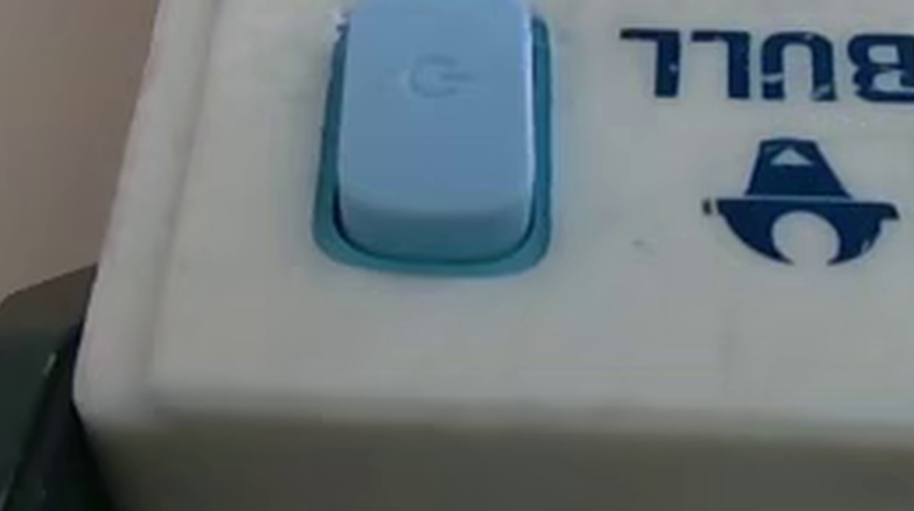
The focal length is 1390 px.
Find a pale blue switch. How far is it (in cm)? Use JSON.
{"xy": [435, 134], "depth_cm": 7.7}
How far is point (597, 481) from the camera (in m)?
0.07
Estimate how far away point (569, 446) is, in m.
0.07
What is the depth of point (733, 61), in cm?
8.5
